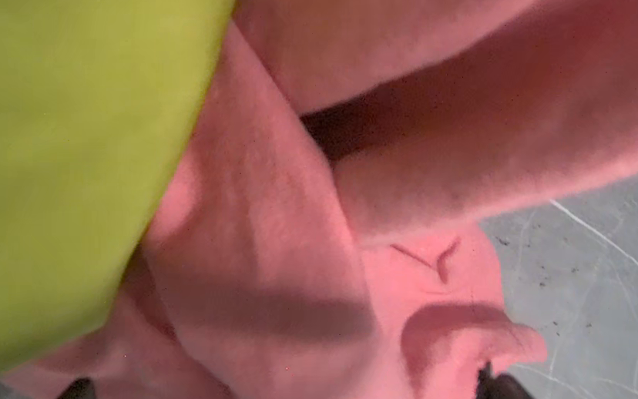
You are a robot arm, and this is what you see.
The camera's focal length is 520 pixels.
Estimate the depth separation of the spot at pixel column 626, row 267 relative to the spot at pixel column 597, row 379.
Relative to the camera, the spot at pixel column 626, row 267 is deeper than the spot at pixel column 597, row 379 by 44mm.
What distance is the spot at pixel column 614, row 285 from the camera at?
The range from the camera to the spot at pixel column 614, row 285 is 324mm.
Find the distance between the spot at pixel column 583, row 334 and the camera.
The photo places the spot at pixel column 583, row 334 at a depth of 297mm.
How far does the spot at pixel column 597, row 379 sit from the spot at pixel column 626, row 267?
The 3D distance between the spot at pixel column 626, row 267 and the spot at pixel column 597, row 379 comes to 79mm.
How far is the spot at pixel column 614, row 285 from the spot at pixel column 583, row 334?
Between the spot at pixel column 614, row 285 and the spot at pixel column 583, row 334, the distance is 47mm.
